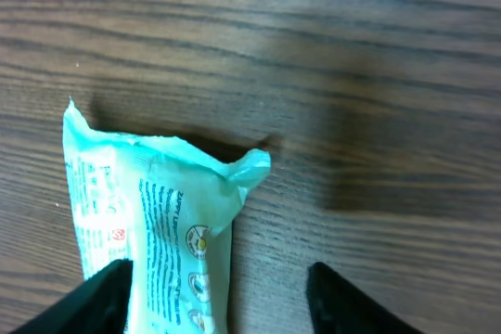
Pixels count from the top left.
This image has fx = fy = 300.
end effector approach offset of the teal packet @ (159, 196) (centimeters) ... 1.7
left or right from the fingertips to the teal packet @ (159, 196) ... left
